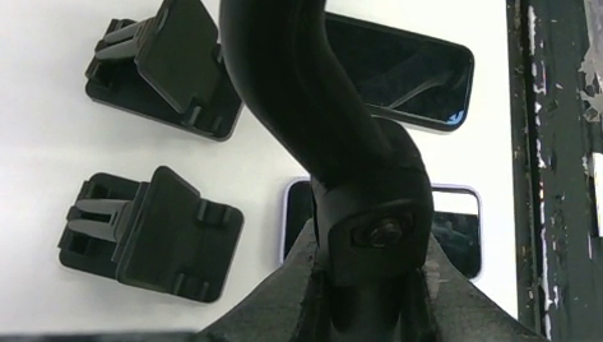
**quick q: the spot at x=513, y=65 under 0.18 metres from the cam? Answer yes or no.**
no

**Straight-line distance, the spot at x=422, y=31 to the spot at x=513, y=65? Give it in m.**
0.083

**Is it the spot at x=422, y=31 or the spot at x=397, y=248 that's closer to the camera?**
spot at x=397, y=248

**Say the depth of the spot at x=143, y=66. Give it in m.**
0.342

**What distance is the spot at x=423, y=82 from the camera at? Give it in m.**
0.436

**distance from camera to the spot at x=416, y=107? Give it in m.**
0.430

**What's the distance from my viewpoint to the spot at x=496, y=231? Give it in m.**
0.412

